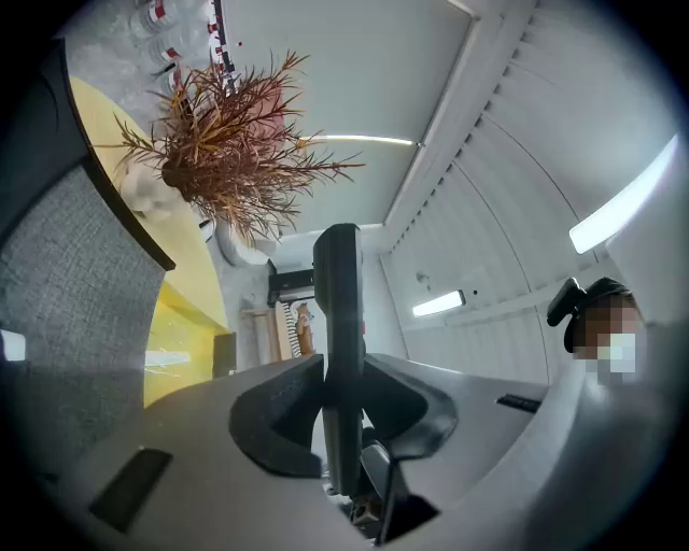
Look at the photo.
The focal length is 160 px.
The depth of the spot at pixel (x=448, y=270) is 7 ft.
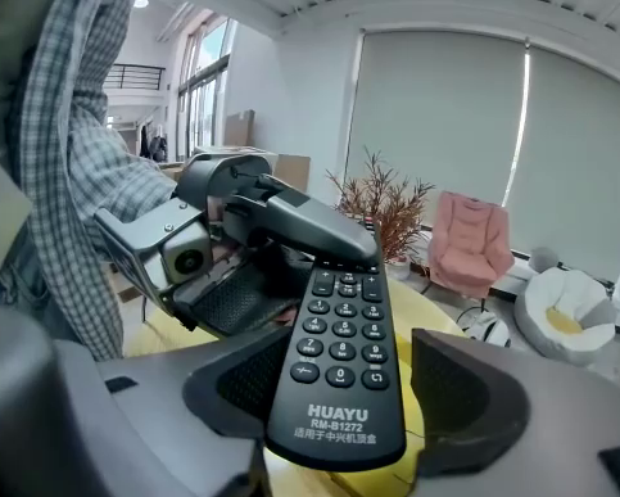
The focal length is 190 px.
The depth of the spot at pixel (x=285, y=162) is 8 ft.
